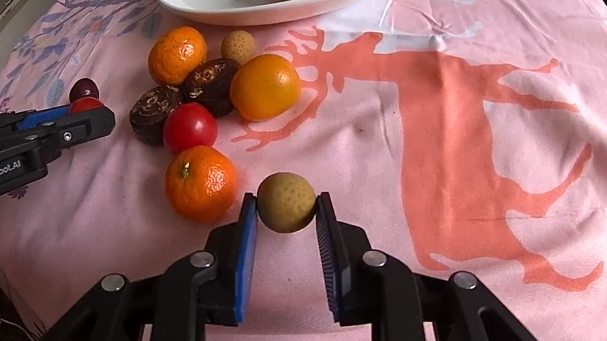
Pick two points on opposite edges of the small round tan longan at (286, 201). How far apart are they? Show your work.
Actual size ≈ 2.4 cm
Edges: (286, 172), (286, 233)
Size in the image = 233 - 172 = 61 px
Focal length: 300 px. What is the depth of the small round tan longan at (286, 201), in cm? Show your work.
Distance from the camera = focal length · actual size / size in the image = 300 · 2.4 / 61 = 11.8 cm
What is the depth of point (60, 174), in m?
0.186
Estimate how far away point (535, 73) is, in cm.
15.3
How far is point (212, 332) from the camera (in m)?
0.111
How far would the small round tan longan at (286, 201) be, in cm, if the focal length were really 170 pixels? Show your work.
Distance from the camera = focal length · actual size / size in the image = 170 · 2.4 / 61 = 6.7 cm
